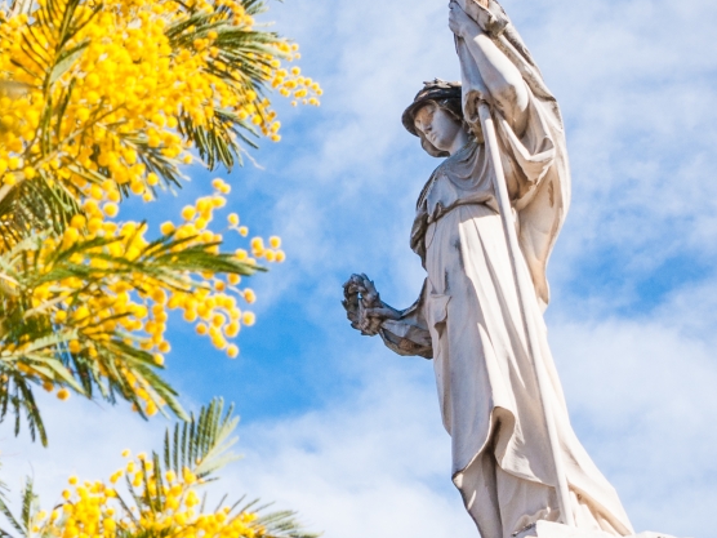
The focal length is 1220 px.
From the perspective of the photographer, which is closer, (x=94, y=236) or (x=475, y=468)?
(x=94, y=236)

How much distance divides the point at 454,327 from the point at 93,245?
139 inches

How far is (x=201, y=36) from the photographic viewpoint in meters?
5.14

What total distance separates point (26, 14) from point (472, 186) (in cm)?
279

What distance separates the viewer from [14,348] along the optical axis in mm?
3277

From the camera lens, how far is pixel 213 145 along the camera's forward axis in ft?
20.6

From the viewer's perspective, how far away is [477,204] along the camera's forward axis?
670 cm

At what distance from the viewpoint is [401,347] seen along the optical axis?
686 centimetres

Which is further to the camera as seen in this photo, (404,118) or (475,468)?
(404,118)

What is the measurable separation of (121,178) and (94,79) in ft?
1.36

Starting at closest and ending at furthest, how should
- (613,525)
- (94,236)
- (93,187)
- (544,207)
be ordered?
(94,236) → (93,187) → (613,525) → (544,207)

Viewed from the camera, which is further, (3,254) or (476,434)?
(476,434)

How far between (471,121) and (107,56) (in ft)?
10.8

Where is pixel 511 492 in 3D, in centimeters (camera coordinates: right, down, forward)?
(68, 102, 572)

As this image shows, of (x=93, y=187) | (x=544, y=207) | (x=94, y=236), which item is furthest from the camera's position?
(x=544, y=207)

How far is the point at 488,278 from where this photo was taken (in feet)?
20.9

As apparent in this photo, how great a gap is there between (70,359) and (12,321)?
0.36 m

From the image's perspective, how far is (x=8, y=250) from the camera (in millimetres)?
3871

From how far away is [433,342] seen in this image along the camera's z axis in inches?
258

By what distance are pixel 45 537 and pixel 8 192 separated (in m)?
1.34

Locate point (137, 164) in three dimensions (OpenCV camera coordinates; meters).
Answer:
(-0.78, -0.37, 4.24)

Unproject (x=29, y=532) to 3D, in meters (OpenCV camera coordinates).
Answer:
(-1.19, 0.96, 4.28)

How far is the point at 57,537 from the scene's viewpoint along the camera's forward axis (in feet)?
14.2
